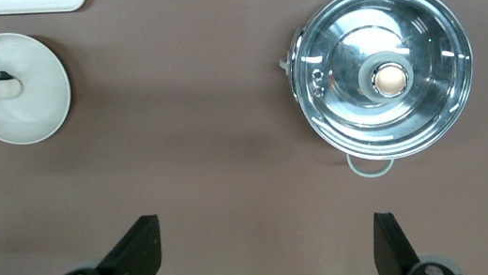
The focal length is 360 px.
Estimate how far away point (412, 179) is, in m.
0.649
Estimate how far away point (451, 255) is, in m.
0.667
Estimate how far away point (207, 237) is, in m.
0.686
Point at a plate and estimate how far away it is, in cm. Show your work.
Position in the image: (24, 119)
Endpoints: (30, 38), (30, 144)
Size in pixels = 144 - 38 = 106 px
True size ≈ 19.1 cm
Depth = focal length × true size / size in pixels = 360 × 19.1 / 106 = 64.9 cm
